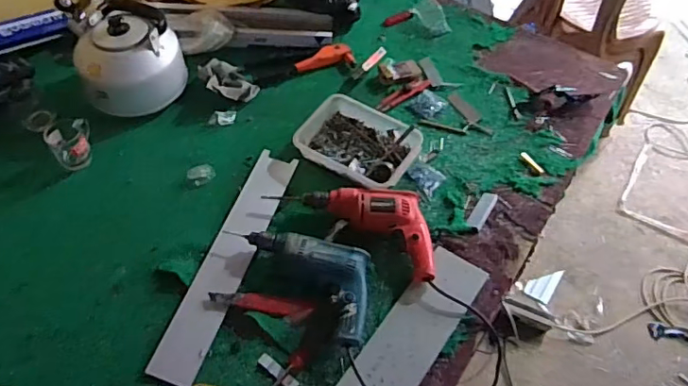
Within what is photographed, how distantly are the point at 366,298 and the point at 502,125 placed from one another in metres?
0.52

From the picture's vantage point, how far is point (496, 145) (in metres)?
1.13

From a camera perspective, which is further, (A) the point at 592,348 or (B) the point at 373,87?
(A) the point at 592,348

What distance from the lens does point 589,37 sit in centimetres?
159.2

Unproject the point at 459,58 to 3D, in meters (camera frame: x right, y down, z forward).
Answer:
(0.275, -0.322, 1.292)

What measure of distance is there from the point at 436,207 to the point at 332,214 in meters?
0.20

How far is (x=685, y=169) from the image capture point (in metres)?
2.00

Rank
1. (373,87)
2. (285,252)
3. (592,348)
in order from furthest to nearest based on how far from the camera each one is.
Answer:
1. (592,348)
2. (373,87)
3. (285,252)

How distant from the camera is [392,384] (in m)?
0.82

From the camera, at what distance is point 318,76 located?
3.944ft

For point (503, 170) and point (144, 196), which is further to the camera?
point (503, 170)

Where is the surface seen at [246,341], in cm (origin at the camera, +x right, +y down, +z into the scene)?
(-15.5, 23.5, 84.3)

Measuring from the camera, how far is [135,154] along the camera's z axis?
105.3 cm

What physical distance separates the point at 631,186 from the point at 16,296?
187.6cm

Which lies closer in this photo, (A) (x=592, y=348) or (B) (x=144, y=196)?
(B) (x=144, y=196)

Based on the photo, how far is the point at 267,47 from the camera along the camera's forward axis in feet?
4.07

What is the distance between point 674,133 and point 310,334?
1.82 meters

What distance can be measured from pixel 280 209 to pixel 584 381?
1072 mm

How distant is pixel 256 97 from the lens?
1.16 m

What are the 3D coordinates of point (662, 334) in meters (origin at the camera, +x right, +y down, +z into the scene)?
(0.921, 0.410, 1.596)

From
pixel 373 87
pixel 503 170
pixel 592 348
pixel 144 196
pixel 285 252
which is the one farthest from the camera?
pixel 592 348

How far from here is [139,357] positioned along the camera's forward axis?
0.82 meters

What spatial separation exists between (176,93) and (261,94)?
0.18m
